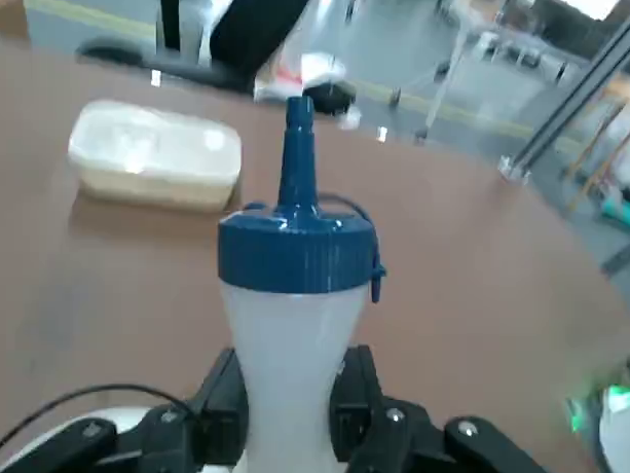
the dark blue cap seen at column 296, row 247 depth (from camera): 0.1 meters
